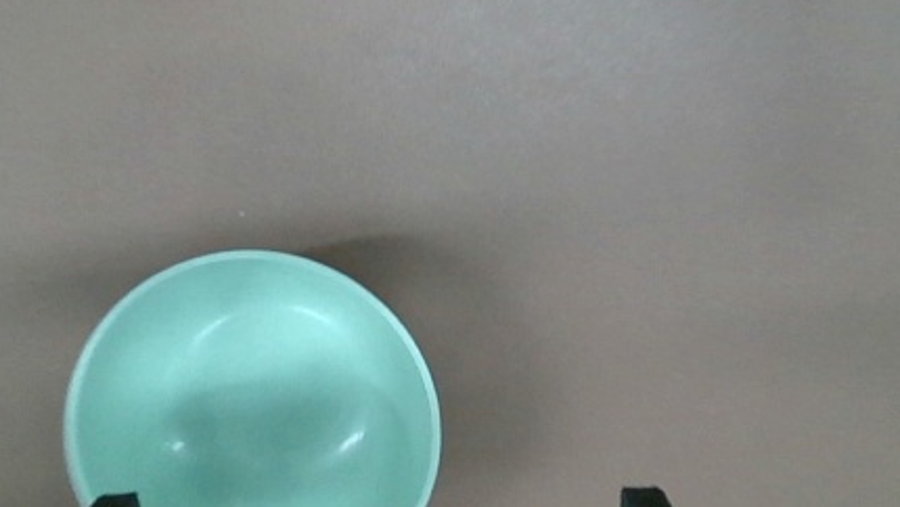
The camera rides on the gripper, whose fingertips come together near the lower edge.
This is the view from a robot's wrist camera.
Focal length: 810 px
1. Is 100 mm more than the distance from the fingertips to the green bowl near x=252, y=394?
No.
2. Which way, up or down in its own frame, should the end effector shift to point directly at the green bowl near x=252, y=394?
Down.
